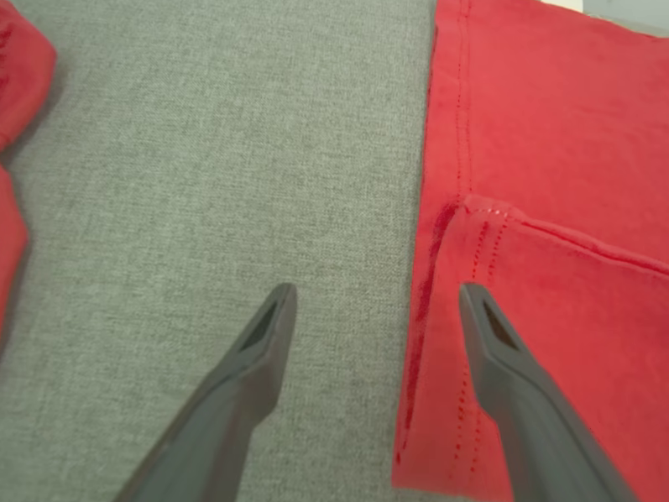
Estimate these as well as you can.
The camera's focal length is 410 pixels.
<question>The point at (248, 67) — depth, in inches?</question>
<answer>Roughly 6.8in.</answer>
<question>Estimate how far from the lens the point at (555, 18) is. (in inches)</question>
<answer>Its depth is about 7.8in.</answer>
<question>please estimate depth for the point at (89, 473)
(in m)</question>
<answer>The camera is 0.109m from the point at (89, 473).</answer>
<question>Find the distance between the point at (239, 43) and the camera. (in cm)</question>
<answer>The depth is 18.0cm.</answer>
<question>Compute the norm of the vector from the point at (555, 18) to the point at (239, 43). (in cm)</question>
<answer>approx 15.9cm</answer>
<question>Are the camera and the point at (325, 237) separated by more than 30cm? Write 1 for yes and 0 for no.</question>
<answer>0</answer>
